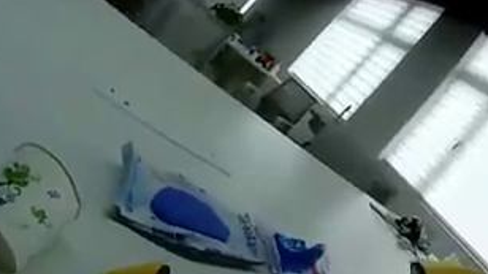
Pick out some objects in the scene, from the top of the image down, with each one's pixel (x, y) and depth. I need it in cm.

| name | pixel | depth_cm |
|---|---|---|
| green potted plant | [227, 13] | 369.7 |
| white chair | [290, 100] | 337.5 |

